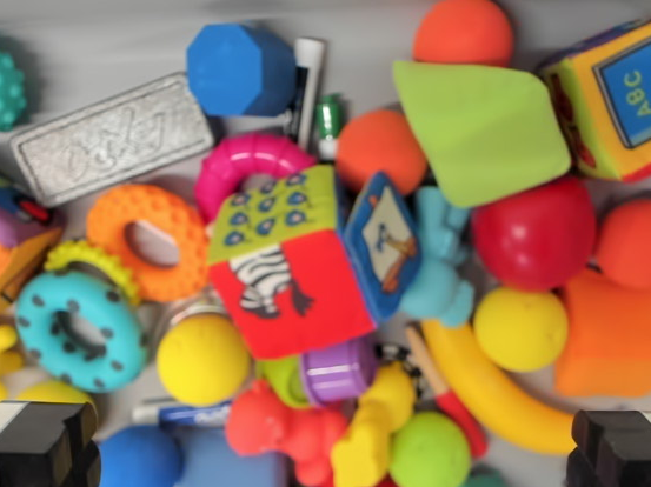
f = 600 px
Input: What is the distance between the camera and the zebra? Reply in plain English.
Output: About 0.314 m.
Input: What's the spatial distance between the smaller yellow ball @ [522, 327] and the red ball @ [536, 235]? Reply in plain English.
Output: Estimated: 0.070 m.
Input: In this picture, how far from the camera is the yellow foam ball @ [201, 358]? Reply in plain English.
Output: Looks like 0.391 m.
Input: Planning a pinch grasp: is the smaller yellow ball @ [522, 327] narrower than the 0.1 m finger gap? Reply YES or NO.
Output: YES
Input: How far should the jaws open to grab the green foam wedge? Reply in plain English.
Output: Probably around 0.072 m.
